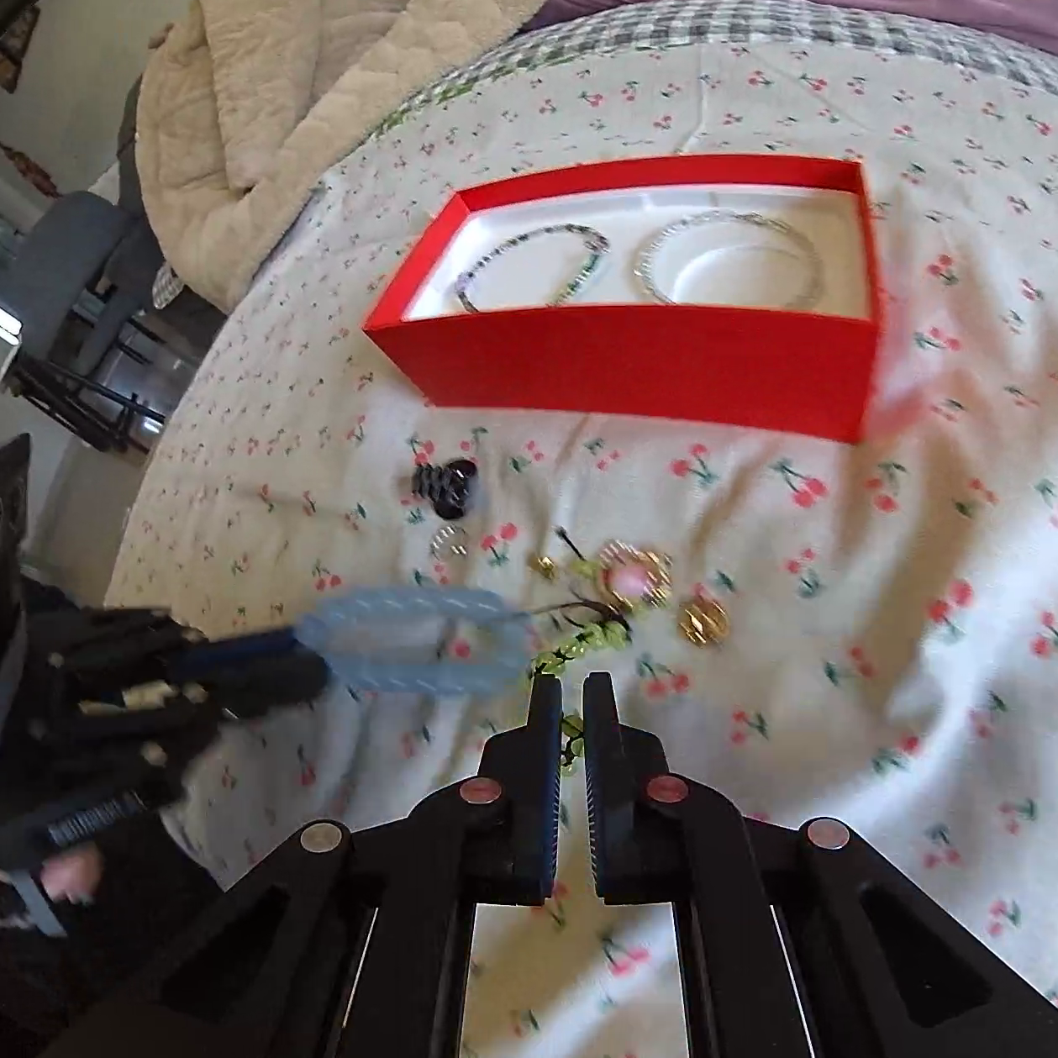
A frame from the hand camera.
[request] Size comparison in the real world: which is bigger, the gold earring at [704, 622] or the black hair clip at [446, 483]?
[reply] the black hair clip
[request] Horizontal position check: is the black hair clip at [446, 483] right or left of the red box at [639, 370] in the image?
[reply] left
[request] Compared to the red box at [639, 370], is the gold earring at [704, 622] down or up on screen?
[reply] down
